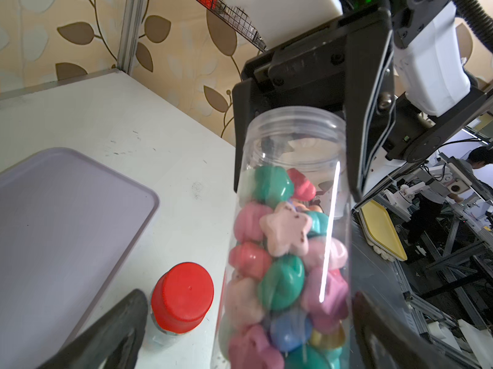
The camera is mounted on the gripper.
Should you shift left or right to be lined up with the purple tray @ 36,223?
left
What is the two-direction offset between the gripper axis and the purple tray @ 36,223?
32.3 cm left, 10.2 cm down
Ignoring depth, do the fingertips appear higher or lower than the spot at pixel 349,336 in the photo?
higher
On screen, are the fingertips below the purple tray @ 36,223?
yes
